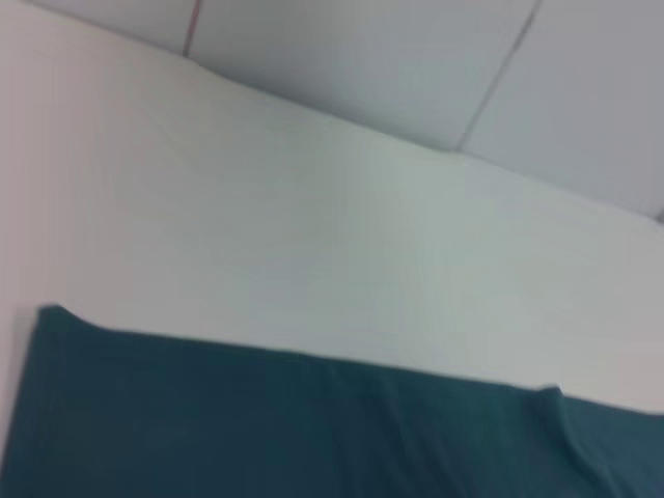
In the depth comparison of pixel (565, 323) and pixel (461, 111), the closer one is pixel (565, 323).
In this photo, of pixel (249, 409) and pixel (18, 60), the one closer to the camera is pixel (249, 409).
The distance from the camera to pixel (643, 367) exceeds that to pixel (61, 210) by 6.1 in.
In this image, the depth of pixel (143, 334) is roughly 15.2 in.
